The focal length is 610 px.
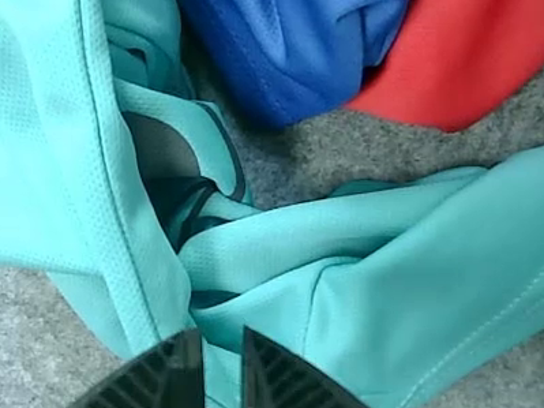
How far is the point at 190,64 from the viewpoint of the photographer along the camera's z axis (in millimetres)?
217

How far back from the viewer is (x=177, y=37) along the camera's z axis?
0.196 meters

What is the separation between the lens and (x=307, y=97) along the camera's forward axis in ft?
0.594

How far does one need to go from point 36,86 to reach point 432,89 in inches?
4.15

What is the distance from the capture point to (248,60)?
187 mm

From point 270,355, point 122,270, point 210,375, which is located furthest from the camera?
point 210,375

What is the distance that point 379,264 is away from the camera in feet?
0.565

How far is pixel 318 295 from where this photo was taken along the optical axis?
6.98 inches

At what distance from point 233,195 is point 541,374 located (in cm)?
11.6

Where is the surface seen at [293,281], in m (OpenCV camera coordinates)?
(0.006, 0.023, 0.180)

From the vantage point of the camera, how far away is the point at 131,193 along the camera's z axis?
0.506 ft

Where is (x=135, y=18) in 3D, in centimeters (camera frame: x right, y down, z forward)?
(-3.7, -5.1, 17.1)

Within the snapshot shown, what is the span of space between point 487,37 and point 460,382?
0.358 feet

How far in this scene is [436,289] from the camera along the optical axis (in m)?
0.174

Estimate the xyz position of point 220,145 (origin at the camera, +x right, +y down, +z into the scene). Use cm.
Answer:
(-1.5, -1.7, 17.4)

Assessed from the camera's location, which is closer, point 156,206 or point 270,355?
point 270,355

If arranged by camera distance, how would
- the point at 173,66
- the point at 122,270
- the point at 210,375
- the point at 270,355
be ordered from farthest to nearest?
the point at 173,66, the point at 210,375, the point at 122,270, the point at 270,355

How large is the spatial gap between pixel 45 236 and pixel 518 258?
0.129 metres

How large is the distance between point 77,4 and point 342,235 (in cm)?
9.4

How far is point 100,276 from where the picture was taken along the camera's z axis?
163 mm

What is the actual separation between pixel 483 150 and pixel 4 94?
0.148m

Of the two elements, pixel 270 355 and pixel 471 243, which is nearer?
pixel 270 355

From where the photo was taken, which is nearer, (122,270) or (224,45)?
(122,270)
